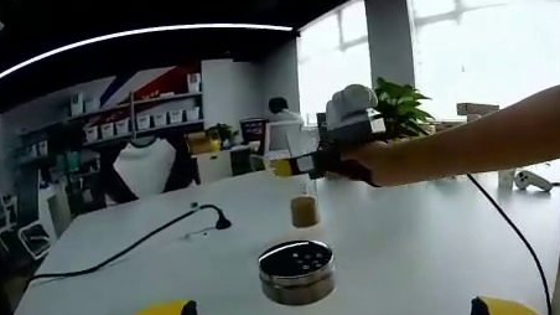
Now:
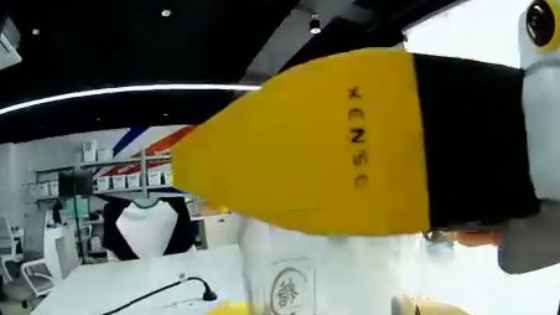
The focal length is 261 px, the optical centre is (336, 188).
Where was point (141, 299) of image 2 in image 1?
[150, 236]
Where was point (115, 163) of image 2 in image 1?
[103, 111]
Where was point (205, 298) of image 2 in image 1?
[218, 226]
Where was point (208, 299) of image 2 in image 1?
[221, 227]
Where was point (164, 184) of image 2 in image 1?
[153, 127]
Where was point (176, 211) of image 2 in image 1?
[174, 147]
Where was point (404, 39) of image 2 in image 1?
out of view
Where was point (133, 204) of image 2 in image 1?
[129, 144]
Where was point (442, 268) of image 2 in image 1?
[449, 197]
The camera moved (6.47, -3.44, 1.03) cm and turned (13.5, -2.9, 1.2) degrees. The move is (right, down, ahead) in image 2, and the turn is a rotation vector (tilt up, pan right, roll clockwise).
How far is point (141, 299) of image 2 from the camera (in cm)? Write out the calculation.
In image 1: (150, 236)
Lens distortion: too large to triangulate
Depth by eye: about 45.7 cm
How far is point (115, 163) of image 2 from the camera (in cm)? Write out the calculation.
In image 1: (103, 111)
Lens distortion: too large to triangulate
Depth by eye: about 360.0 cm
